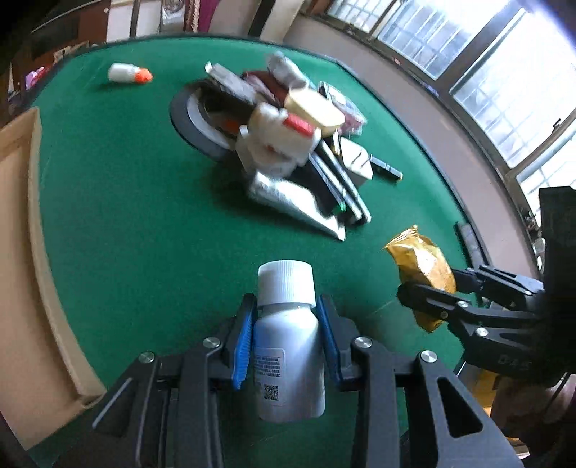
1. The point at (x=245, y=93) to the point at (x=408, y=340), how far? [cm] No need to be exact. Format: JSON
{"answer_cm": 31}
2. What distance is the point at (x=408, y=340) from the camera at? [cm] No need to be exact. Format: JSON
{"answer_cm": 18}
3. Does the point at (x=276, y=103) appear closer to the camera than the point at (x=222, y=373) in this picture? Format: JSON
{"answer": false}
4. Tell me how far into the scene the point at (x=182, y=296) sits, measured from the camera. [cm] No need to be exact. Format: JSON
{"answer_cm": 13}
